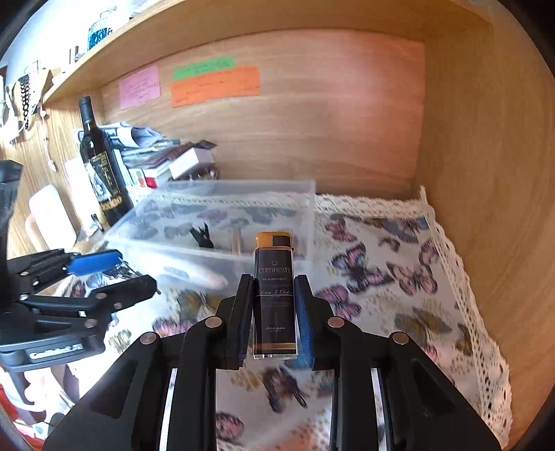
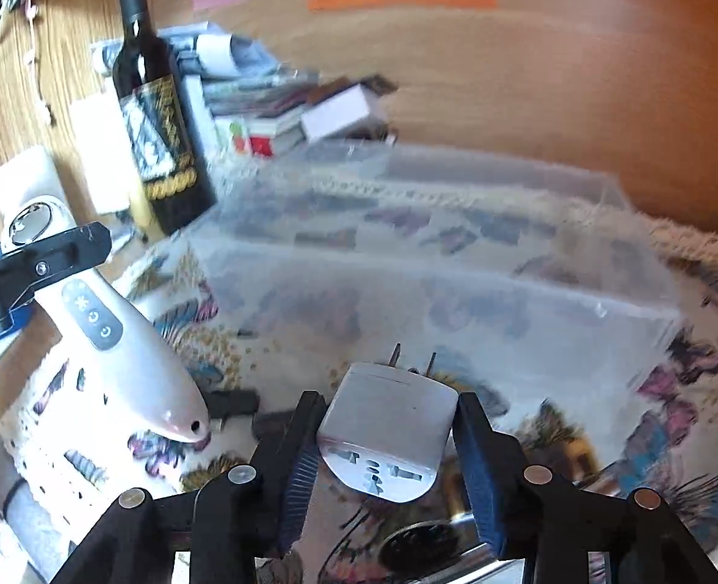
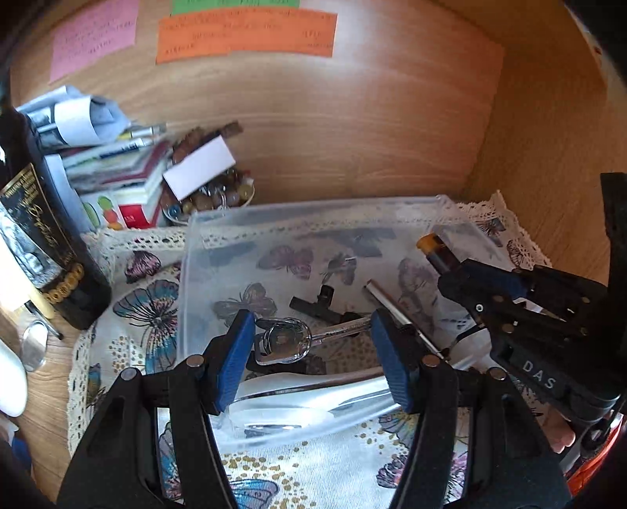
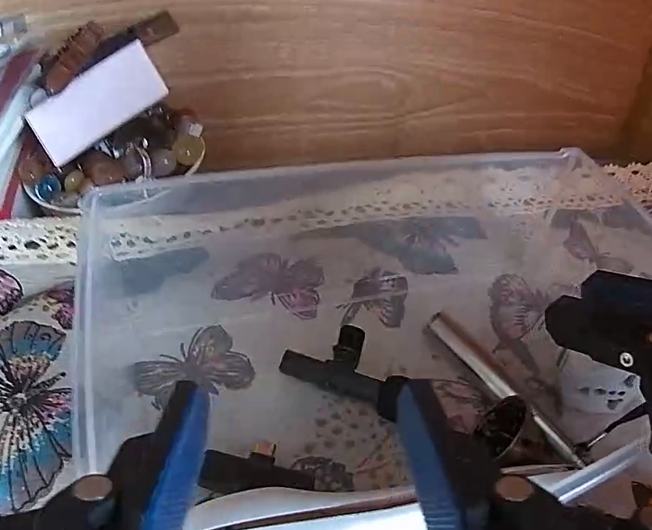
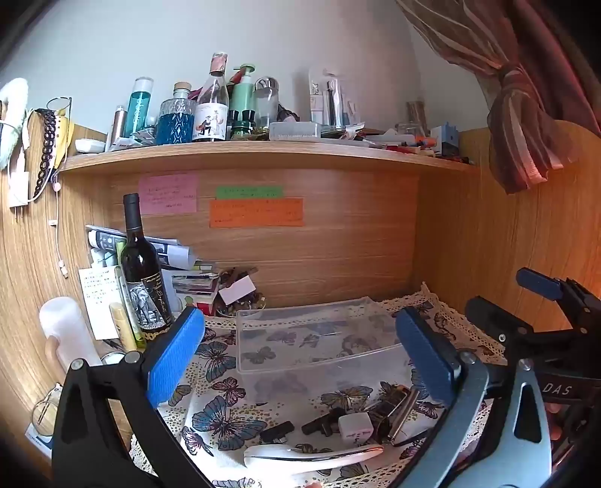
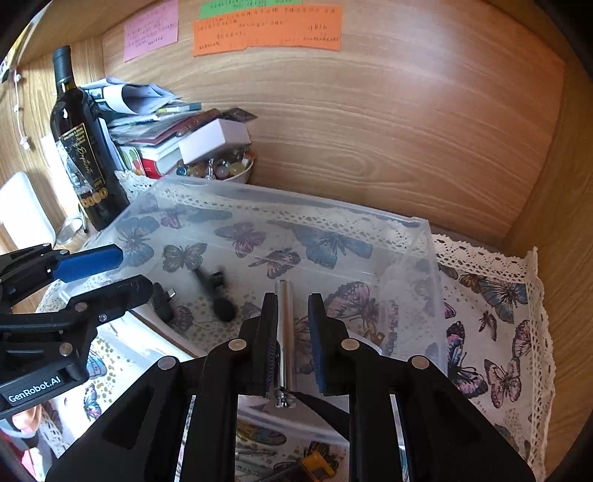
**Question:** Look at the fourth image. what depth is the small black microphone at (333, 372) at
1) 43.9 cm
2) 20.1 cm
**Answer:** 2

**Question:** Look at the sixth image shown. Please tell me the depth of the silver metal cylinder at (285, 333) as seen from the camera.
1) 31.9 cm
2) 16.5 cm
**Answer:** 2

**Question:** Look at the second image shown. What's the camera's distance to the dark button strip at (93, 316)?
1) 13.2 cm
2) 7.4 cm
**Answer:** 1

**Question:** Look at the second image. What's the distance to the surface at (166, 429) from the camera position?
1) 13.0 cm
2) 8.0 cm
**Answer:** 1

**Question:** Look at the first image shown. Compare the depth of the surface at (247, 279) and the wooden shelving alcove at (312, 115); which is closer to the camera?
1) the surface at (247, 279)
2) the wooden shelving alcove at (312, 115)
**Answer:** 1

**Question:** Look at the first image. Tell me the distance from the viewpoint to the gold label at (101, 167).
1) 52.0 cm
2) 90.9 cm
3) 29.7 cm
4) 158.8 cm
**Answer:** 3

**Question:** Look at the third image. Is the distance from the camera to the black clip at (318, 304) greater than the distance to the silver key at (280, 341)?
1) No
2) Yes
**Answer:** 2

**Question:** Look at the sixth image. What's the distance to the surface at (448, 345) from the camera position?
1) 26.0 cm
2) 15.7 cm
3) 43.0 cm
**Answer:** 2

